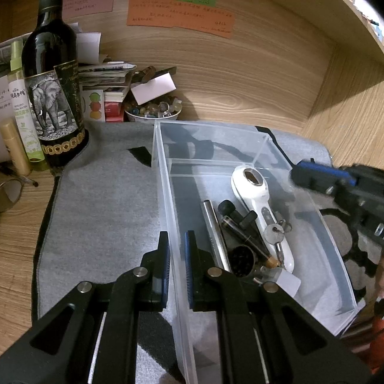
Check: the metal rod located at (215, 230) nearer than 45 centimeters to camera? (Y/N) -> Y
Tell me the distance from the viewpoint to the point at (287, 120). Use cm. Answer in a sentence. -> The camera is separated from the point at (287, 120) by 46.0 centimeters.
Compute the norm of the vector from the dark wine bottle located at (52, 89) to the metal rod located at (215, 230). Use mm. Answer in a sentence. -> The distance from the dark wine bottle located at (52, 89) to the metal rod located at (215, 230) is 235 millimeters.
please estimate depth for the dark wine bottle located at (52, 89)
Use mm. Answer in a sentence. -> The dark wine bottle located at (52, 89) has a depth from the camera of 126 millimeters.
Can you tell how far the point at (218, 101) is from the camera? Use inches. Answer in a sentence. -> Measured from the camera, the point at (218, 101) is 15.3 inches away.
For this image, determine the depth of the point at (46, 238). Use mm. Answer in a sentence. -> Looking through the camera, the point at (46, 238) is about 151 millimeters away.
